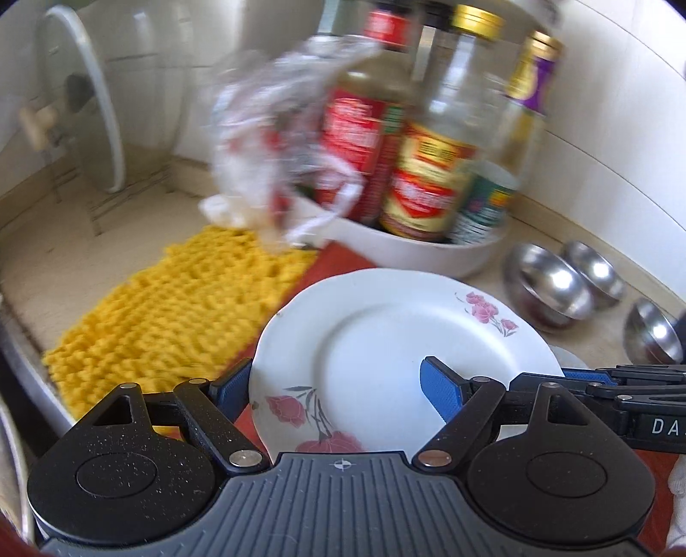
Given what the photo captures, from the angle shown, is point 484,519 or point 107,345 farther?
point 107,345

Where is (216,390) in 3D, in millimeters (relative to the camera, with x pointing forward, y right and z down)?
(95, -41, 33)

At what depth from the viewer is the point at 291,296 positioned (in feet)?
0.804

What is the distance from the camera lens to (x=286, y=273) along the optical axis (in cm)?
25.8

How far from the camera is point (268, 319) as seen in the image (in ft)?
0.764

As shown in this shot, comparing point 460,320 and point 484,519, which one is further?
point 460,320

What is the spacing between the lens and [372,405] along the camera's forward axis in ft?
0.444

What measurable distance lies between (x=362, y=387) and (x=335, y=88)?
201 mm

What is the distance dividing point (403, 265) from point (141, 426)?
0.808ft

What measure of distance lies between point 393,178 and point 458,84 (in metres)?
0.098

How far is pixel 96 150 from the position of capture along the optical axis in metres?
0.267

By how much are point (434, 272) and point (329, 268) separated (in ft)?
0.327

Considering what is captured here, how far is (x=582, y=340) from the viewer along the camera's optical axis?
296 millimetres

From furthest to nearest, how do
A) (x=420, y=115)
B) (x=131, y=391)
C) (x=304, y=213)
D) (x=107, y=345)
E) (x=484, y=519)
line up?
1. (x=304, y=213)
2. (x=420, y=115)
3. (x=107, y=345)
4. (x=131, y=391)
5. (x=484, y=519)

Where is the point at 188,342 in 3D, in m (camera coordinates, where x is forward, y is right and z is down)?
(0.204, -0.109, 0.038)

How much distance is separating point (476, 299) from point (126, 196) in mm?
398

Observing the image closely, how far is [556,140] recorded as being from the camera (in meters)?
0.377

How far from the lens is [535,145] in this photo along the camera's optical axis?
0.234m

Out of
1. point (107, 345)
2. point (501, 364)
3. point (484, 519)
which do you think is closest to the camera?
point (484, 519)

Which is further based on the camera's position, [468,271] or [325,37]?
[468,271]

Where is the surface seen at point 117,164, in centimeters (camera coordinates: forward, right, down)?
(24.0, -22.2, -12.4)

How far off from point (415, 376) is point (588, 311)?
241 mm

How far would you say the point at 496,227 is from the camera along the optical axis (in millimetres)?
286
